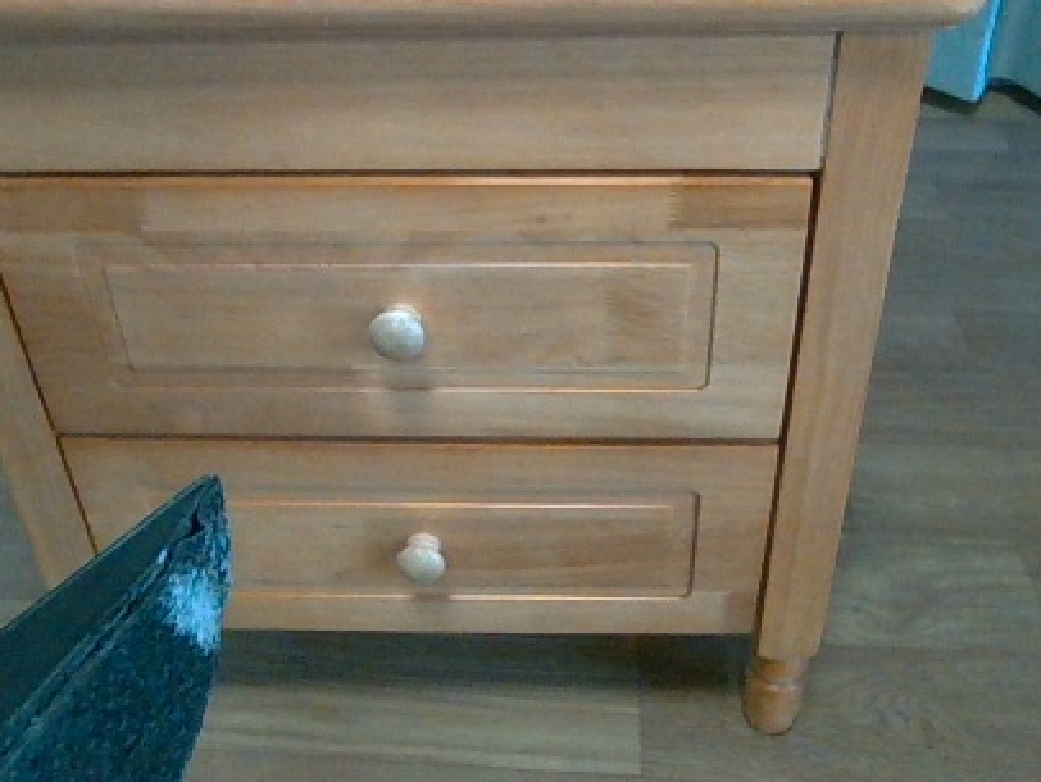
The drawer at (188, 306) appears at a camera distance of 49 cm.
